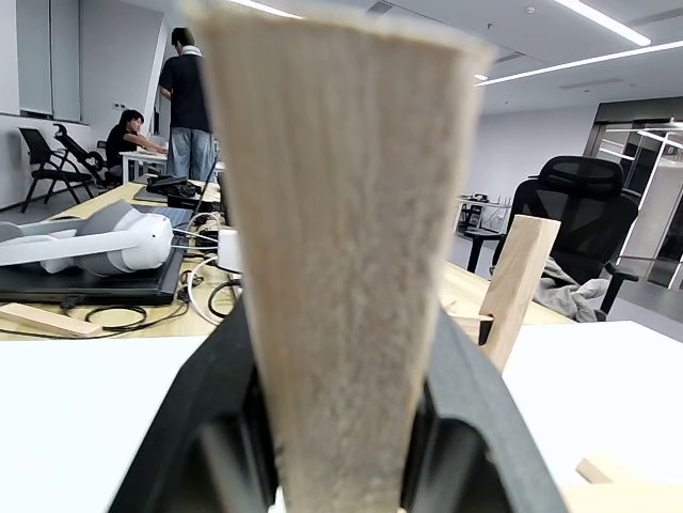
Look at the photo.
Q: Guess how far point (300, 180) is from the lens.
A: Roughly 1.8 inches from the viewpoint.
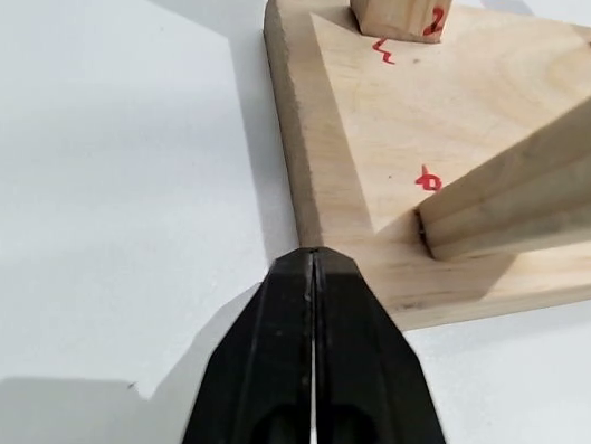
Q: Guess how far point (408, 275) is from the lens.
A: Roughly 4.0 inches from the viewpoint.
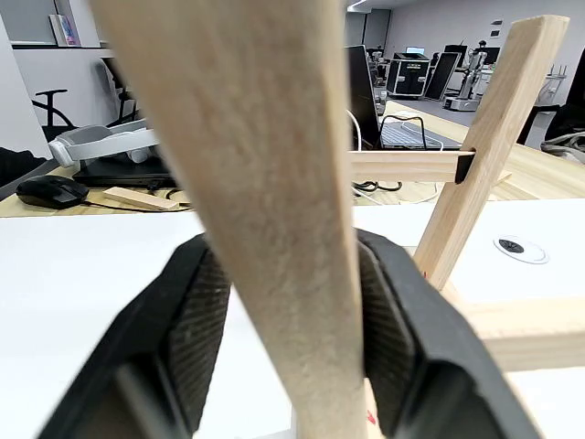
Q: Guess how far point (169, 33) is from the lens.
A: Roughly 1.4 inches from the viewpoint.
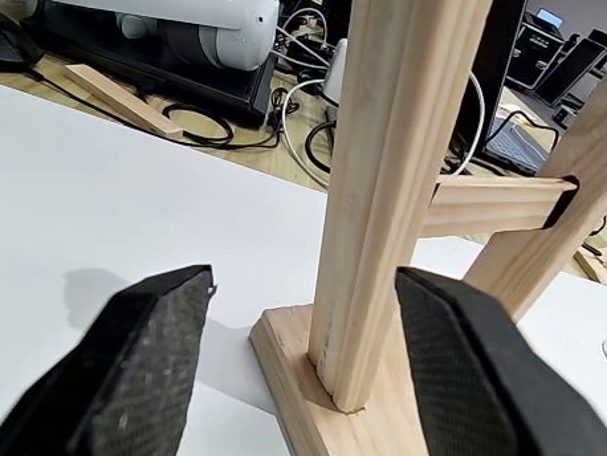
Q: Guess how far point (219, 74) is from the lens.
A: Roughly 19.1 inches from the viewpoint.
